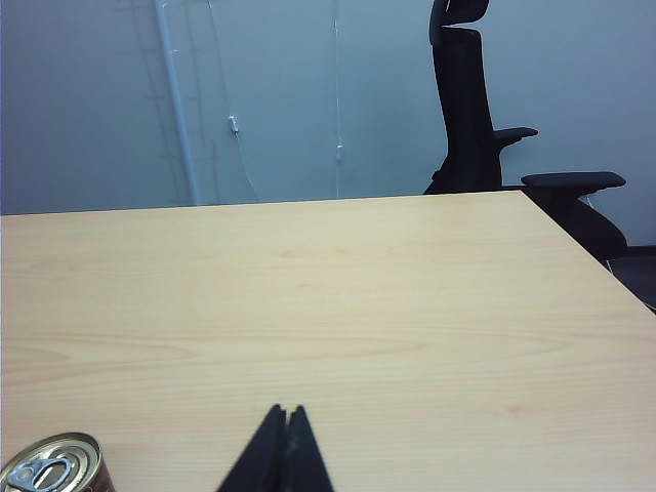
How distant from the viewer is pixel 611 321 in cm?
41.8

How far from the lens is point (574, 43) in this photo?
1780 mm

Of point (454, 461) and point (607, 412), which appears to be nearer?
point (454, 461)

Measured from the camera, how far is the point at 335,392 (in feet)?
1.157

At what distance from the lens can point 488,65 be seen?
1813mm

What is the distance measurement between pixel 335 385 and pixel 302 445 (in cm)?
28.3

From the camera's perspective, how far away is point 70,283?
53.8cm

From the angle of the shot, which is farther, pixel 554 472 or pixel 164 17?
pixel 164 17

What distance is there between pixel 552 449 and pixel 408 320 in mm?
166

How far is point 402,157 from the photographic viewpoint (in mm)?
2009

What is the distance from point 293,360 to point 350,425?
8.6cm

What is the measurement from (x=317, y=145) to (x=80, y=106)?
975 millimetres

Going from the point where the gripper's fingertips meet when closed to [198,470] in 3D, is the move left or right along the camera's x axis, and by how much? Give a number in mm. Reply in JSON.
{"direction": "left", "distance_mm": 77}

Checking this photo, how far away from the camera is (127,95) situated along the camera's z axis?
1904mm

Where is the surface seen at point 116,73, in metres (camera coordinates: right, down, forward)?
(-0.865, -0.681, 1.863)

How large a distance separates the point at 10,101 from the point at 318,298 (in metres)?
2.003

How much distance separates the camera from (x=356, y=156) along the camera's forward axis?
6.613 ft

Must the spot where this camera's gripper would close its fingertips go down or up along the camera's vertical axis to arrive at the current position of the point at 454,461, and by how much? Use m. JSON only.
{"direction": "down", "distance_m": 0.098}

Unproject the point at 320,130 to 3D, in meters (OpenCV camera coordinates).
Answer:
(-0.058, -0.483, 1.975)

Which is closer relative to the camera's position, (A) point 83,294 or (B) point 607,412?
(B) point 607,412

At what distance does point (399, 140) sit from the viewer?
6.497 ft

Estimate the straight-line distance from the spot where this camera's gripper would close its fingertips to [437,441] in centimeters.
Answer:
24.3

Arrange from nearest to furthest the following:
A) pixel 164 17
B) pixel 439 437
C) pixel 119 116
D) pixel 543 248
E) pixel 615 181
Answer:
pixel 439 437 < pixel 543 248 < pixel 615 181 < pixel 164 17 < pixel 119 116

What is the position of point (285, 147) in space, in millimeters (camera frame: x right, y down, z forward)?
(-209, -420, 2006)

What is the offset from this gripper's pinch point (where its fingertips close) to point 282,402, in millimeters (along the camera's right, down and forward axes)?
(-29, 80, 251)

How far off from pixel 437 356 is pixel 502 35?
5.666 feet

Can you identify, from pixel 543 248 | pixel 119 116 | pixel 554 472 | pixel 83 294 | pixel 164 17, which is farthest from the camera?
pixel 119 116
